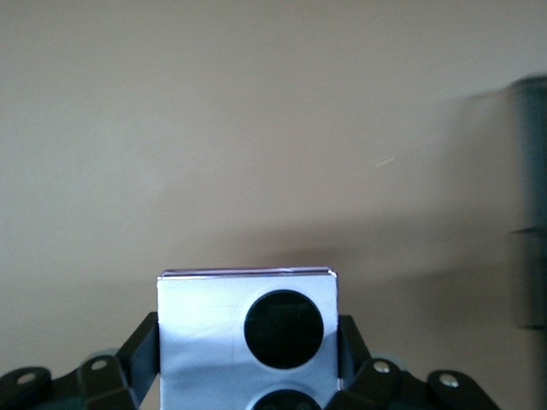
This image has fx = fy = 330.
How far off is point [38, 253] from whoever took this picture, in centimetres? 27 cm
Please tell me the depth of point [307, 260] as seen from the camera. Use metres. 0.29 m
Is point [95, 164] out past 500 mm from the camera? nope
